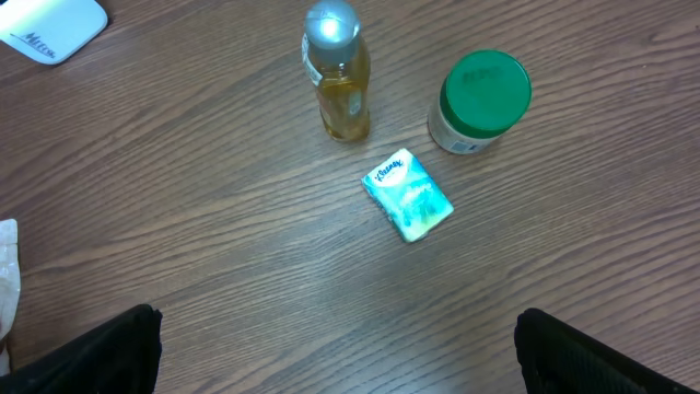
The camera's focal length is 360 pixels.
**Question:** the depth at the scanner near (x=49, y=25)? No need to be exact.
**Answer:** 0.35 m.

**Question:** Compared to 0.08 m, is the teal tissue pack near (x=408, y=196) wider? (yes/no)
**Answer:** No.

**Question:** If you measured straight from the green-lidded jar near (x=480, y=99) to the yellow bottle near (x=336, y=76) with a ruler, what would you get? No need to be exact.
**Answer:** 0.12 m.

